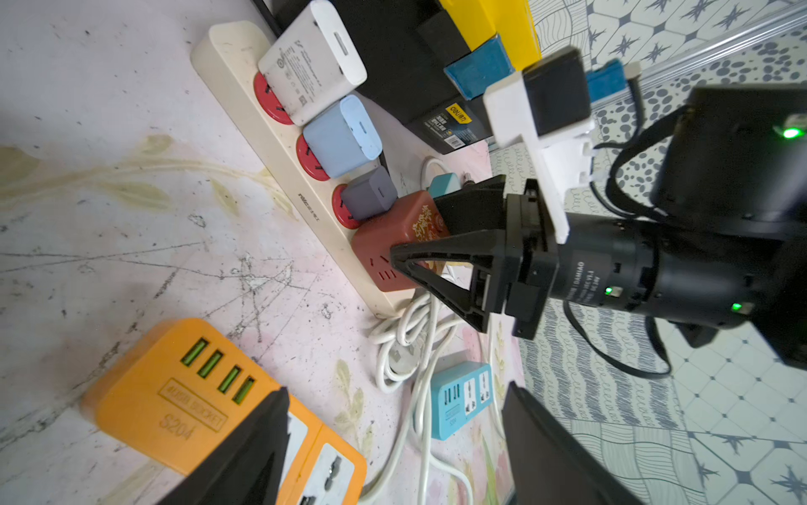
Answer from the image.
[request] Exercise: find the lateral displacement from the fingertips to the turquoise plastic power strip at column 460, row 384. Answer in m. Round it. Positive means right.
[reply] 0.07
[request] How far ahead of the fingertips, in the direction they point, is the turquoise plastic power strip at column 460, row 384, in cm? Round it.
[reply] 16
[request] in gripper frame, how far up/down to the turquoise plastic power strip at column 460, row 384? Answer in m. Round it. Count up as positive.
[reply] -0.20
